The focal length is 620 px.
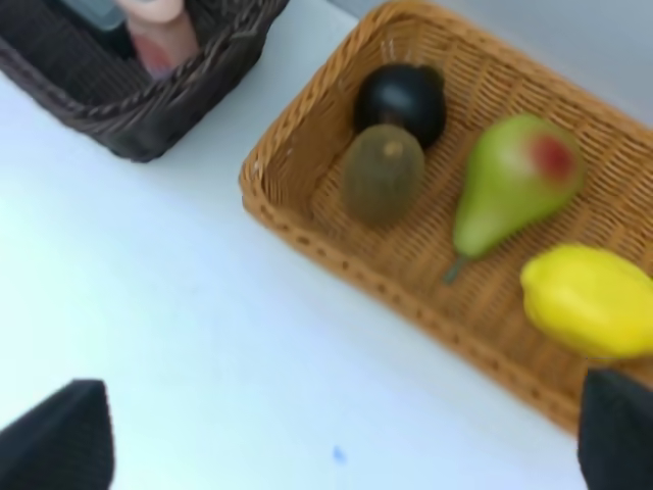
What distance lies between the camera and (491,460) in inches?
15.62

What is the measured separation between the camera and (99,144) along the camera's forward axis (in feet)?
1.465

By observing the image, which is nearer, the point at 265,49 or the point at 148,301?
the point at 148,301

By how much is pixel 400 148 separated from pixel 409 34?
0.375ft

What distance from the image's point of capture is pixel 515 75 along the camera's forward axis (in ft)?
1.357

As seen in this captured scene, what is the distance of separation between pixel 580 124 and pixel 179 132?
271mm

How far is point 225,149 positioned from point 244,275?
96mm

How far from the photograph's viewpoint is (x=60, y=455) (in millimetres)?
99

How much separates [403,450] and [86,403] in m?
0.318

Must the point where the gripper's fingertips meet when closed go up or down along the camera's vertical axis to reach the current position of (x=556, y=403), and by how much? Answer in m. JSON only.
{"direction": "down", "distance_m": 0.057}

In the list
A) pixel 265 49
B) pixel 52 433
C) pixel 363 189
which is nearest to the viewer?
pixel 52 433

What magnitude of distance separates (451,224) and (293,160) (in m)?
0.121

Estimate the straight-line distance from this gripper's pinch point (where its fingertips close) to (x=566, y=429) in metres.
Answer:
0.271

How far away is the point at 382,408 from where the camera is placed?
40.2cm

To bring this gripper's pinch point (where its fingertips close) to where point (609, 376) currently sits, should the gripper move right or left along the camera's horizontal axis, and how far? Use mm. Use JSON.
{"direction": "right", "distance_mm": 47}

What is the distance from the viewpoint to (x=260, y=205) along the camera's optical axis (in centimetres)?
36.9

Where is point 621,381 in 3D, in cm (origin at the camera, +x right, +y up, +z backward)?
(5.0, -2.3, -10.8)

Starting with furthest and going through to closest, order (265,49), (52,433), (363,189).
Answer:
(265,49) → (363,189) → (52,433)

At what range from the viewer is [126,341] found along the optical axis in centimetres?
40.6

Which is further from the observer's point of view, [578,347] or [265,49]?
[265,49]

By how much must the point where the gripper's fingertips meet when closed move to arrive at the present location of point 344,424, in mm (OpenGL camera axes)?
(7, -84, -278)

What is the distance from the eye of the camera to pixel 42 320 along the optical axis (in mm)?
407

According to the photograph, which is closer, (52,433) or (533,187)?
(52,433)

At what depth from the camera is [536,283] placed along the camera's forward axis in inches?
14.68

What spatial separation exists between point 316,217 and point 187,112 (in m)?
0.111

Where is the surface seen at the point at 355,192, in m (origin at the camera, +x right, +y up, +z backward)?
(0.016, 0.033, -0.376)

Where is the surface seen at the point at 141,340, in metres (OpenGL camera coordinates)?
(-0.122, -0.061, -0.407)
